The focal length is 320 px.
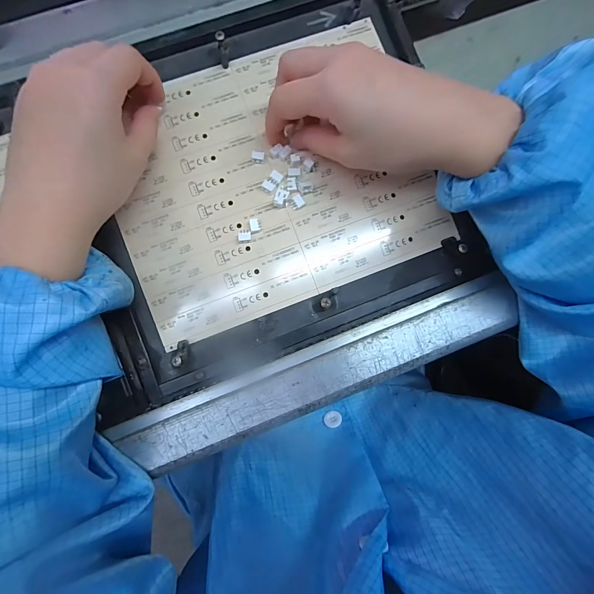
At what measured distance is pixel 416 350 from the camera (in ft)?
0.824

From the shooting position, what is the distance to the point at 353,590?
18.6 cm

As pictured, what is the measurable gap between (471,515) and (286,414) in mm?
151

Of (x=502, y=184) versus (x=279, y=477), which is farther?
(x=279, y=477)

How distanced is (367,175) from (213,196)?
0.427ft

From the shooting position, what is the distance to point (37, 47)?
0.816ft

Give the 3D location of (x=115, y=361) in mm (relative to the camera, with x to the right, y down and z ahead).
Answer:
(-121, 43, 210)

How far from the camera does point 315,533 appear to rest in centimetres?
25.6

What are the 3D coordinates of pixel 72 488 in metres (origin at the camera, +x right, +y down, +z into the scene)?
(-0.137, 0.117, 0.192)

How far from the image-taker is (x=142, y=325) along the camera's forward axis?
24.6 cm

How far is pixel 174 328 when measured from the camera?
0.250 meters

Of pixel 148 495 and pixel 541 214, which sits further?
pixel 148 495

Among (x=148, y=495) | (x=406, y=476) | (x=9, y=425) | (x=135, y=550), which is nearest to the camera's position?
(x=9, y=425)

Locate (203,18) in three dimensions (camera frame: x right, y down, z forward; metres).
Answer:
(-0.077, -0.228, 0.259)

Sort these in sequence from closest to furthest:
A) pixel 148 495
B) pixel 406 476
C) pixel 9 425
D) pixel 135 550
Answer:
pixel 9 425
pixel 148 495
pixel 135 550
pixel 406 476

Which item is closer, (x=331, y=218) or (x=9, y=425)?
(x=9, y=425)

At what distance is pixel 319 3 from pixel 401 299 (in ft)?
0.849

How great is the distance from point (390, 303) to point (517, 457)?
135mm

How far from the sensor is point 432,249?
268 millimetres

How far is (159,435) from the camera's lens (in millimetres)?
234

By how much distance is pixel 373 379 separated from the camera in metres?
0.248

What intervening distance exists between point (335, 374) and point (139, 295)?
0.165 meters

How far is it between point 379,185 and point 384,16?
14.6 cm
